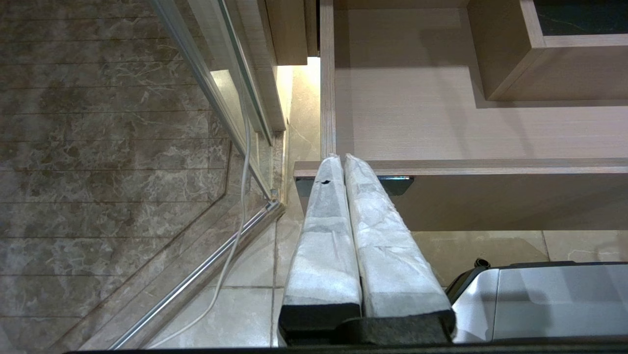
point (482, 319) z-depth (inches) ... 16.1
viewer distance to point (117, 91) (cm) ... 78.5
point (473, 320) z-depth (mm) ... 409
